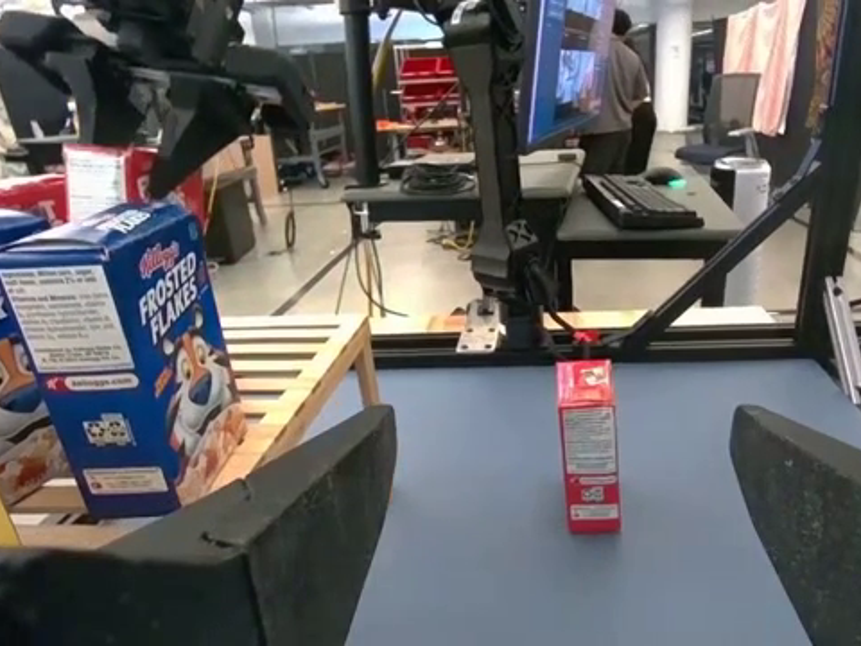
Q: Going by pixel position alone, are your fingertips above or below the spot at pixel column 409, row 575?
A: Above
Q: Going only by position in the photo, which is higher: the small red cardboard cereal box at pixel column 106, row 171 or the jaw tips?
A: The small red cardboard cereal box at pixel column 106, row 171
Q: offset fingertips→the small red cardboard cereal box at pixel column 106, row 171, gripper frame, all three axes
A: 25.1 cm to the left, 2.7 cm up, 25.5 cm forward
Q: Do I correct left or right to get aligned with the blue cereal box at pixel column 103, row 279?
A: Left
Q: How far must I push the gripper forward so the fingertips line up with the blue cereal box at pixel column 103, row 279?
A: 10.2 cm
